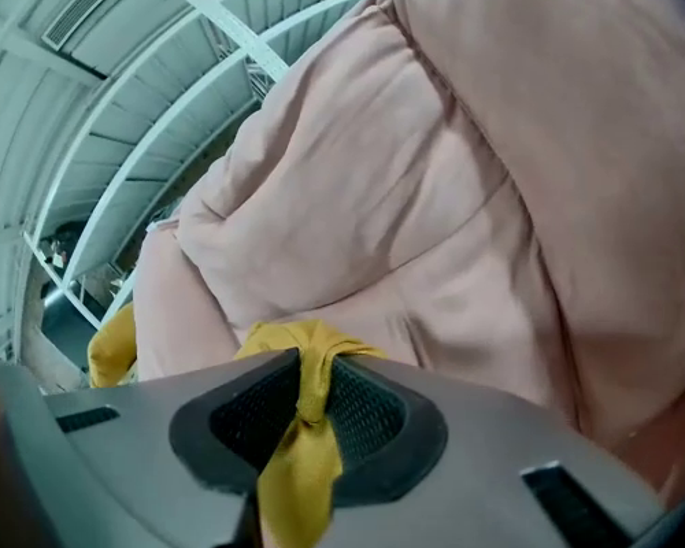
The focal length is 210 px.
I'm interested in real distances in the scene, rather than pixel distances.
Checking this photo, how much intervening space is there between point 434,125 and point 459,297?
0.12 metres

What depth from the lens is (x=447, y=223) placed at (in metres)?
0.14

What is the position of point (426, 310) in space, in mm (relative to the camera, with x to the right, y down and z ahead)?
(66, 29, 161)

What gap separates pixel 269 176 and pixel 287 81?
85 mm

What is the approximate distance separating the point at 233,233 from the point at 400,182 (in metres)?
0.16

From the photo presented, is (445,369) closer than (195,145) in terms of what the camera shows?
Yes

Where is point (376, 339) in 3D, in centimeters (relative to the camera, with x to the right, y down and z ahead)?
(3.2, 6.1, 19.3)

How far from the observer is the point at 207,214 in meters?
0.20

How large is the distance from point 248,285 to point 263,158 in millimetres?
138

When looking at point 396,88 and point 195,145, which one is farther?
point 195,145

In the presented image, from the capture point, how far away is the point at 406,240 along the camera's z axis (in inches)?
6.03

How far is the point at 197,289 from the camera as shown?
0.26 m

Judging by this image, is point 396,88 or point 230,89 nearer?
point 396,88

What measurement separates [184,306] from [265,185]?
0.733 feet

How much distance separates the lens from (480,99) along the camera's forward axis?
96 mm

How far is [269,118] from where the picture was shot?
13.8 centimetres

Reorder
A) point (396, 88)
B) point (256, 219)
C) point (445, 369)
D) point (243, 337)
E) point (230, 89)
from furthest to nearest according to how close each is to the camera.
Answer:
point (230, 89)
point (243, 337)
point (256, 219)
point (445, 369)
point (396, 88)

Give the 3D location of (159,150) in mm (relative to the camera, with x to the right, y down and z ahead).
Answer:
(-1021, -695, 776)

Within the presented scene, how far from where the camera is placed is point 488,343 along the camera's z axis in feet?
0.44

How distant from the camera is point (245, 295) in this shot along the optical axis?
228 millimetres

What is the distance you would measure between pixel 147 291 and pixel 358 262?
12.95 inches

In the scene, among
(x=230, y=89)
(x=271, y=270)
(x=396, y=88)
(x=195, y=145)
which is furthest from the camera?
(x=195, y=145)

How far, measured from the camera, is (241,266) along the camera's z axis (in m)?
0.21
